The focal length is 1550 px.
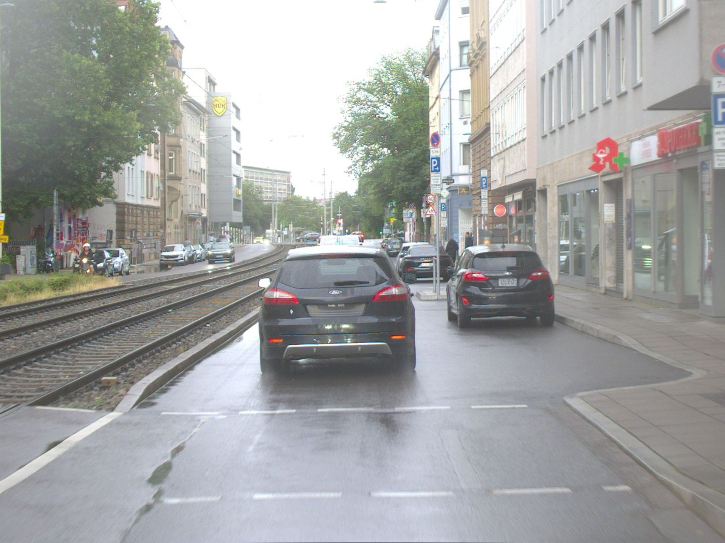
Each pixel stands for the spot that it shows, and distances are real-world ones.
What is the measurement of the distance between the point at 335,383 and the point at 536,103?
3739cm

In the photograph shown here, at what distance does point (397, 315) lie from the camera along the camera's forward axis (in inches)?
661

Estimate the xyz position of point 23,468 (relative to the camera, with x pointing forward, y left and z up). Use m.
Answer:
(10.20, 2.22, -1.28)

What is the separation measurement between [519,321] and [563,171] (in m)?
20.7

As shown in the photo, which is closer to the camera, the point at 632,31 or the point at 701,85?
the point at 701,85

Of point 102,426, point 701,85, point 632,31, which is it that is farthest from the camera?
point 632,31

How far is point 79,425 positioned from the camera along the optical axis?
12.7 m

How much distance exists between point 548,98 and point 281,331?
3576 cm

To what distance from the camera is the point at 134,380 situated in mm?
16869

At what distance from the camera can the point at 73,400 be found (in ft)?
50.0

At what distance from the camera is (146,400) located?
14.7 m

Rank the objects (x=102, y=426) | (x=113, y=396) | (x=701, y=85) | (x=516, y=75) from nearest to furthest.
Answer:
1. (x=102, y=426)
2. (x=113, y=396)
3. (x=701, y=85)
4. (x=516, y=75)

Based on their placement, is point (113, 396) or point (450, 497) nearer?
point (450, 497)

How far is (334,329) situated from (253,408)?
9.45 feet

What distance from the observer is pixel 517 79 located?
5905cm

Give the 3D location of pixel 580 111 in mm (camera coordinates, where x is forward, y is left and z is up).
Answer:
(44160, -6218, 4525)

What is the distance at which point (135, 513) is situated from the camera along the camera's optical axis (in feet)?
28.7

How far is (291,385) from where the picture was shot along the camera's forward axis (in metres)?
16.7

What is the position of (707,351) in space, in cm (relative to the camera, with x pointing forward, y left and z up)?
(1984, -441, -101)

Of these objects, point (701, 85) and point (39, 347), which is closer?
point (701, 85)

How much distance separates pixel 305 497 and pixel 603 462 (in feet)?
7.86

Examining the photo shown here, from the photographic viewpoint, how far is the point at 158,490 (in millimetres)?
9522

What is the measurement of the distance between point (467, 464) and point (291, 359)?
6.64 meters
